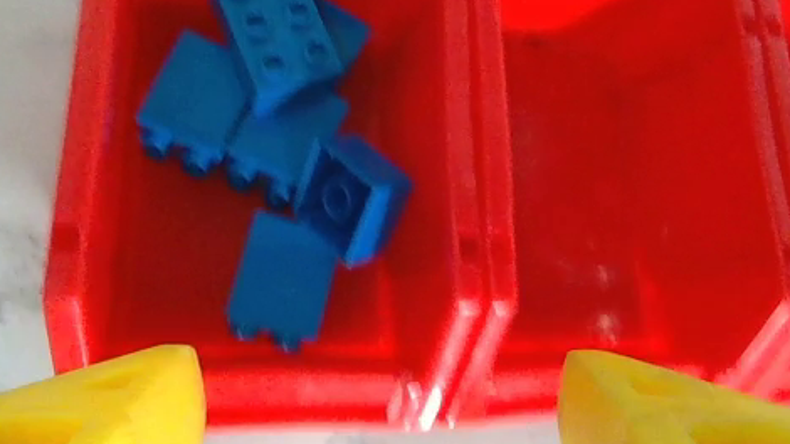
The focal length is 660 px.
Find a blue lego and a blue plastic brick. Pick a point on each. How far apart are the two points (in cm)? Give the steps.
Blue lego: at (194, 108), depth ~ 23.2 cm
Blue plastic brick: at (353, 192), depth ~ 21.8 cm
Offset in the image plane ~ 6.4 cm
Depth offset = 23.2 - 21.8 = 1.4 cm
Straight-line distance = sqrt(offset in the image plane**2 + depth offset**2) = sqrt(6.4**2 + 1.4**2) = 6.6 cm
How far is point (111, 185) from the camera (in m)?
0.208
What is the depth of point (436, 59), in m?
0.221
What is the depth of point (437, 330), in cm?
20.5
